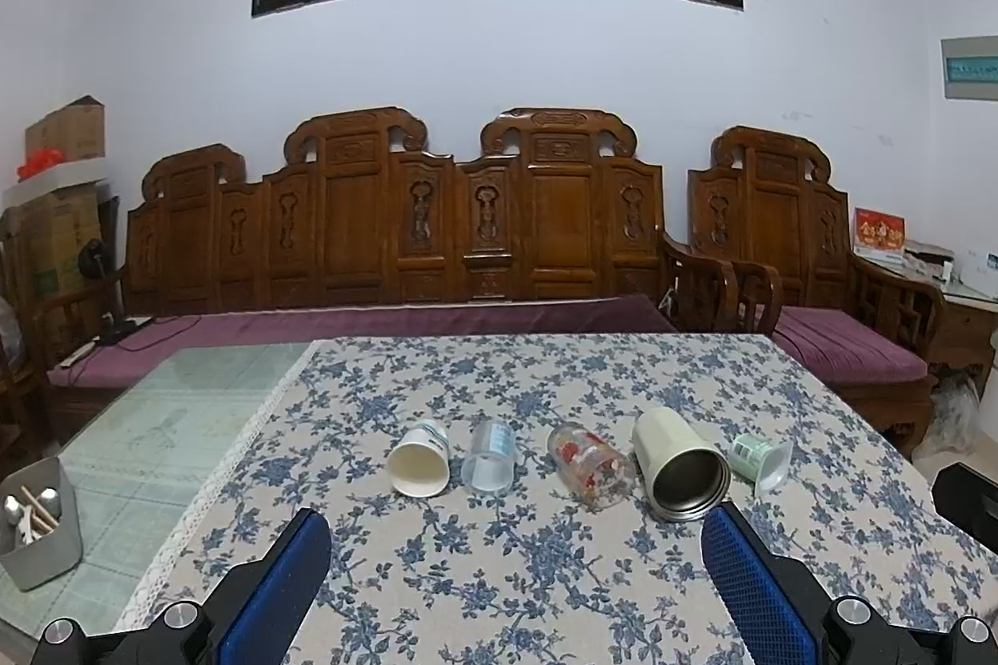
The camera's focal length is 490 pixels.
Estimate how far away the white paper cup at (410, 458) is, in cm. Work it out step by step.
Actual size: about 7.0 cm
Endpoints: (387, 458), (450, 458)
Apparent size = 450 - 387 = 63 px
Distance from the camera = focal length * actual size / apparent size = 490 * 7.0 / 63 = 54.4 cm
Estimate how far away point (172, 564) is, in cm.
40.0
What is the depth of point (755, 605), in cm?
8.5
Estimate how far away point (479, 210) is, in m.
1.561
